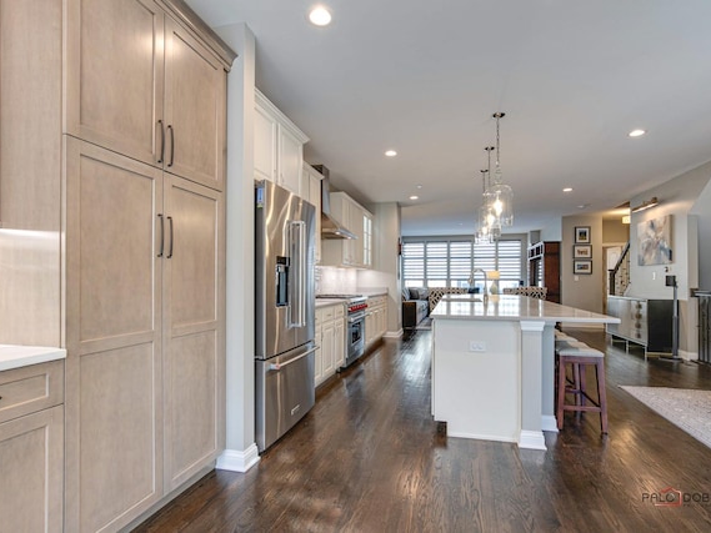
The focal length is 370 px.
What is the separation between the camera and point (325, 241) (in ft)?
18.9

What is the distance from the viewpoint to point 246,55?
7.66 ft

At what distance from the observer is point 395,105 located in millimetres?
3242

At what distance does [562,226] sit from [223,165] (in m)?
8.79

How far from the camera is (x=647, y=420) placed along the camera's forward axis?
3.00m

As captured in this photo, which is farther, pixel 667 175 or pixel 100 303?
pixel 667 175

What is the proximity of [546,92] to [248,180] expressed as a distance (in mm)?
2464

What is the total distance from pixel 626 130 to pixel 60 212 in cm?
464

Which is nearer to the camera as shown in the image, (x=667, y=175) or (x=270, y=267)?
(x=270, y=267)

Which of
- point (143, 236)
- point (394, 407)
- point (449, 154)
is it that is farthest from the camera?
point (449, 154)

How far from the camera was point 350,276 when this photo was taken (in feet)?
23.1

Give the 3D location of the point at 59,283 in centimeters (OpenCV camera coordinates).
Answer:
(-107, 6, 137)

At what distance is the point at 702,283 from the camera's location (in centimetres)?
569

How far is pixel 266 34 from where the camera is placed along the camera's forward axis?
7.75 feet

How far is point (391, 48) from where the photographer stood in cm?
244

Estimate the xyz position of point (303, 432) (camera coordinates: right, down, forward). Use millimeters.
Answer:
(-395, 1257, 2816)

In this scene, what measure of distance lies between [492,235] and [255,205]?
3308 mm

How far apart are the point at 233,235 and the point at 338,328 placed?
94.1 inches

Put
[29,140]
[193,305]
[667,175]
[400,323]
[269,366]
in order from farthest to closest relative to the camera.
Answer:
1. [400,323]
2. [667,175]
3. [269,366]
4. [193,305]
5. [29,140]

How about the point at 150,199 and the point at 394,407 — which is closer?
the point at 150,199

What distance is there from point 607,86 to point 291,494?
361 centimetres

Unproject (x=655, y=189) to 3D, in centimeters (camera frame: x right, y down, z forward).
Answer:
(492, -127, 600)

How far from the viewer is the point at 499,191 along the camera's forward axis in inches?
159
